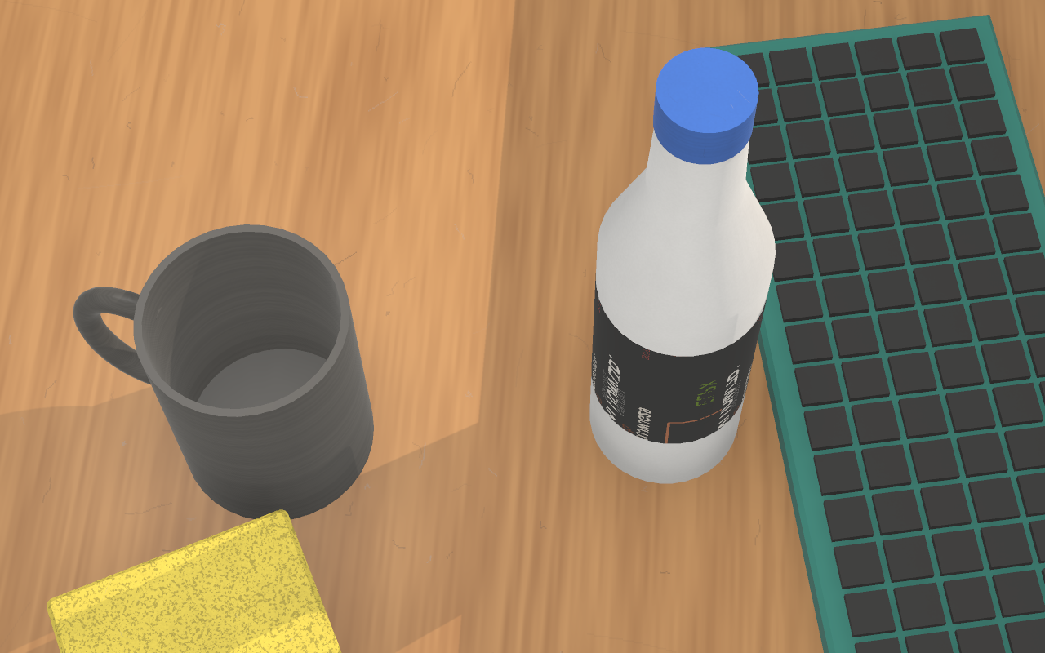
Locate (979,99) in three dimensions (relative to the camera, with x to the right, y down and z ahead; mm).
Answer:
(197, -98, 792)

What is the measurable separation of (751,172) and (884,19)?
0.113 meters

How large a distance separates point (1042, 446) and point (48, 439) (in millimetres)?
395

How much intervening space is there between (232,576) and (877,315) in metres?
0.278

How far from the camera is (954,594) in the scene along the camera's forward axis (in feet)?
2.258

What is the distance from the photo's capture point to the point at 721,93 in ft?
1.756

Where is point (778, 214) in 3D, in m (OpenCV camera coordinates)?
(0.106, -0.047, 0.764)

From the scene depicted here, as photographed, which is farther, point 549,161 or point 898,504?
point 549,161

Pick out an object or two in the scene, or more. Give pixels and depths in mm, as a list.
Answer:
- bottle [682, 279]: 592 mm

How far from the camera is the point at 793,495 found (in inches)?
28.18

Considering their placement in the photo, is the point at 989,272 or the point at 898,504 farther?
the point at 989,272

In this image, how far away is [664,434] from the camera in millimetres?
685

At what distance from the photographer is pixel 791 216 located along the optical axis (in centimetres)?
76.3

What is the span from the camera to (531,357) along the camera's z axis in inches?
29.70

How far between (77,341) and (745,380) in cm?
27.9

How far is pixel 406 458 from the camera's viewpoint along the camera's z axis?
735mm

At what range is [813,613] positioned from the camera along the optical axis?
703 millimetres

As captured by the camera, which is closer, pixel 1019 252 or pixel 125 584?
pixel 125 584
